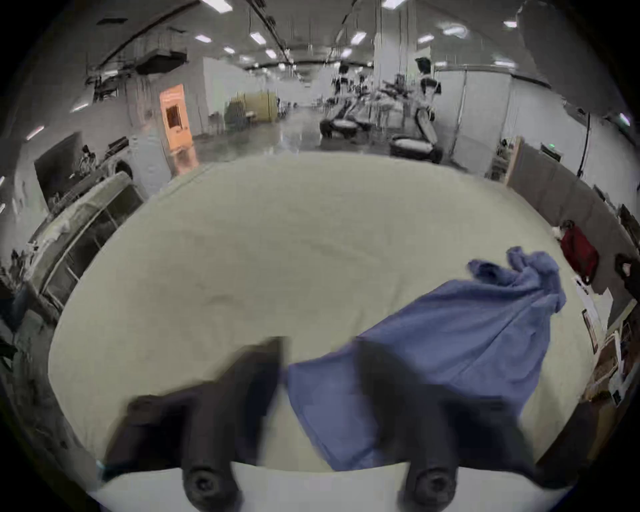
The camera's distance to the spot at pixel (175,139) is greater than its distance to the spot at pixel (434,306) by 419.9 cm.
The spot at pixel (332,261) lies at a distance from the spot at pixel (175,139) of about 770.0 cm.
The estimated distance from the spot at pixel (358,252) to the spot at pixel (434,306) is 15.5 cm.
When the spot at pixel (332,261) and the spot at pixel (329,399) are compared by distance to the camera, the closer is the spot at pixel (329,399).
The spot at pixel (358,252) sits 32.6 cm from the camera.
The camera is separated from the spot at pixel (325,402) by 13.2 cm.
